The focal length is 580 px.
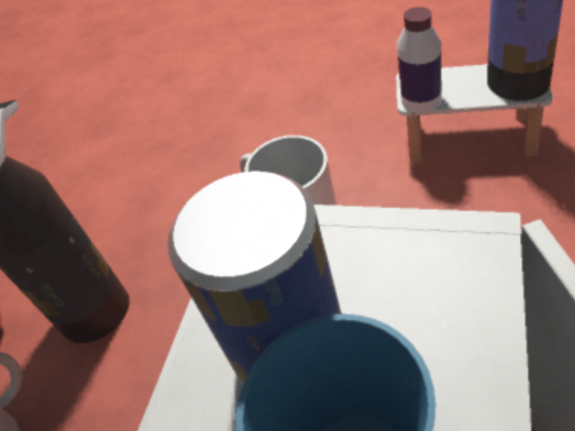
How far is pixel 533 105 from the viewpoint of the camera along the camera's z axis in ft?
2.09

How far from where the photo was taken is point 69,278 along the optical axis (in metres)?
0.59

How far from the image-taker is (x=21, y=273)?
0.56 m

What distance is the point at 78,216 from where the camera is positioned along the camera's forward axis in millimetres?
790

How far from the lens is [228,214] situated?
0.863 ft

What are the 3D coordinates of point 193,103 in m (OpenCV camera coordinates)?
(-0.142, -0.172, 0.905)

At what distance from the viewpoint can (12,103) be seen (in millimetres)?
391

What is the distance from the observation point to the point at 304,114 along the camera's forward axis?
2.747 feet

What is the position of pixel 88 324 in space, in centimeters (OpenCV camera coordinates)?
(-19.9, 10.9, 63.7)

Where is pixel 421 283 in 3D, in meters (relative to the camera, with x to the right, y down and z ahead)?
(0.084, 0.042, 0.361)

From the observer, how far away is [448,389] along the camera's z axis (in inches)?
12.39

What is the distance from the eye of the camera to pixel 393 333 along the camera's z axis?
0.838ft
